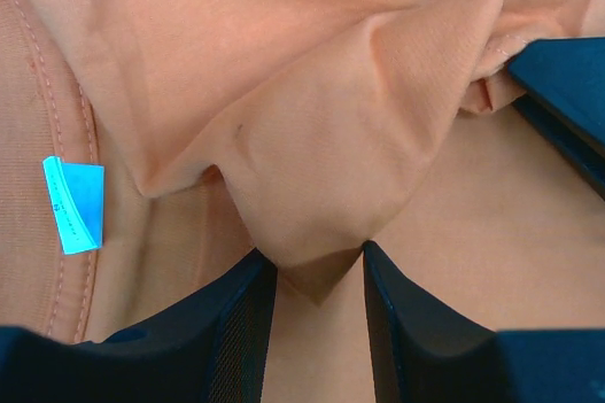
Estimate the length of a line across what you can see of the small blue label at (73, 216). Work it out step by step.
True size ≈ 2.6 cm
Edges: (73, 163), (73, 254)
Apparent size = 254 - 163 = 91 px
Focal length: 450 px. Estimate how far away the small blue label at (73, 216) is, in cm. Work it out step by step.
Depth = focal length × true size / apparent size = 450 × 2.6 / 91 = 12.9 cm
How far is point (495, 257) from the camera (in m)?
0.187
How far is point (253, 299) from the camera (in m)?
0.110
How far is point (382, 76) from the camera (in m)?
0.138
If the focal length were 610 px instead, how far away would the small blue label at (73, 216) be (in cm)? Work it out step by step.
Depth = focal length × true size / apparent size = 610 × 2.6 / 91 = 17.4 cm
